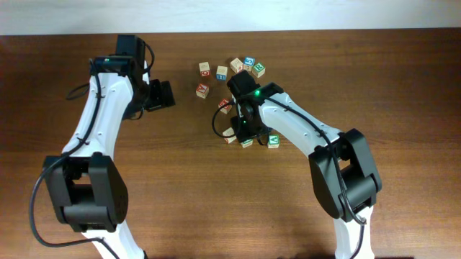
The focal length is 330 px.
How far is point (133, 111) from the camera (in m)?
0.767
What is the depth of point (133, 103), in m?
0.730
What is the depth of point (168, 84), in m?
0.807
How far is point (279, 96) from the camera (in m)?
0.650
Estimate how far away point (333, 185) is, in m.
0.507
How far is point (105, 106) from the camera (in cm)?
53.0
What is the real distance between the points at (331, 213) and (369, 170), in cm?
9.6
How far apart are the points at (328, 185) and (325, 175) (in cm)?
1.6
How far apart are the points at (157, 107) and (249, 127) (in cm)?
22.6
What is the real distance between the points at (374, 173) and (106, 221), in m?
0.424
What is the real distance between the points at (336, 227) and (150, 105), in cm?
47.9
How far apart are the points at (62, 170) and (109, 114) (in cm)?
11.4
